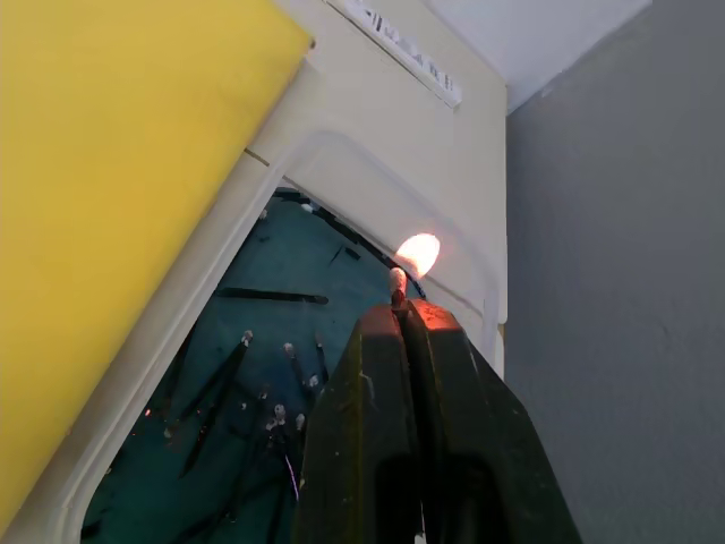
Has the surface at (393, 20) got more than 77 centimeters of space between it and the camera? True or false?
false
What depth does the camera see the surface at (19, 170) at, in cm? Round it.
roughly 17 centimeters
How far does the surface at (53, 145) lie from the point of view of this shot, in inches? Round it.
roughly 7 inches
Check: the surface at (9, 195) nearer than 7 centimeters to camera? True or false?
false
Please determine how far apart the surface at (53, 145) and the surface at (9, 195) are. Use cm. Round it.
roughly 3 centimeters
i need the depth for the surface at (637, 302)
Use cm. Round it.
roughly 35 centimeters
